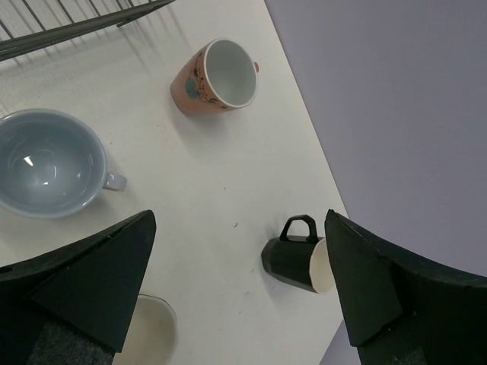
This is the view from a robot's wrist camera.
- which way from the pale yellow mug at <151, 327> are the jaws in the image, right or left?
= right
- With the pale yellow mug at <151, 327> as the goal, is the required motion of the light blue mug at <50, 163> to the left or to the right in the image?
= right
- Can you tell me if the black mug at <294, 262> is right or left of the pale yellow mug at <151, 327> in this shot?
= right
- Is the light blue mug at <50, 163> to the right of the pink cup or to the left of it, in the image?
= left
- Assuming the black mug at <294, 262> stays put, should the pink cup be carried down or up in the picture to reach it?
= down
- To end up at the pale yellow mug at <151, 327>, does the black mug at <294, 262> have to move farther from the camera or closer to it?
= closer
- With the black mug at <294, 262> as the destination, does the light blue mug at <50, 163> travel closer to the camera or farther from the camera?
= farther
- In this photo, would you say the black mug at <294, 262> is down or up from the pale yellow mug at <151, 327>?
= up
